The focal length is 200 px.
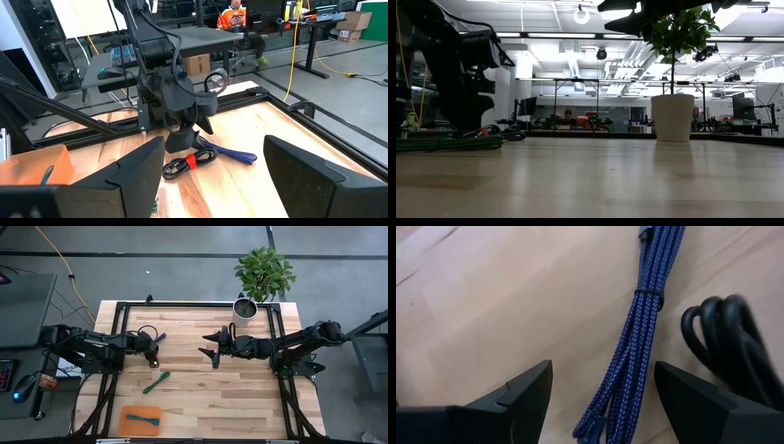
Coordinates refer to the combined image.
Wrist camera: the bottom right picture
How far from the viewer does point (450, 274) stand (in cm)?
14.3

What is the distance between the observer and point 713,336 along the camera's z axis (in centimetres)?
9.3

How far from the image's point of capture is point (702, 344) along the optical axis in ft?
0.33

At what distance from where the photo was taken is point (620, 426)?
99 millimetres

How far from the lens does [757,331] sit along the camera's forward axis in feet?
0.32

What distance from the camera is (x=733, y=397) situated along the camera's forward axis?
67mm

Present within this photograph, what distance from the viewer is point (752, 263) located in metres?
0.11

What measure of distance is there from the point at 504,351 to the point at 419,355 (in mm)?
67

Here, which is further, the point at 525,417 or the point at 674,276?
the point at 674,276

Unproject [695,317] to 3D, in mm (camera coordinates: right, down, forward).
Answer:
(60, -11, 112)

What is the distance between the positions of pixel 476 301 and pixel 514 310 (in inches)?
1.19

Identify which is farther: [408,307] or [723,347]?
[408,307]

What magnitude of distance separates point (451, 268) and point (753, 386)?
200 millimetres

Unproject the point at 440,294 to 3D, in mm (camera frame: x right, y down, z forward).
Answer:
(-111, -31, 143)

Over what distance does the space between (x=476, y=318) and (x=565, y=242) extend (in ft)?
0.26

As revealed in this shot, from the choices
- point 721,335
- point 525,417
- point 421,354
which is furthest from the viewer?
point 421,354

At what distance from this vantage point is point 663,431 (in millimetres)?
112

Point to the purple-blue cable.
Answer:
(639,341)
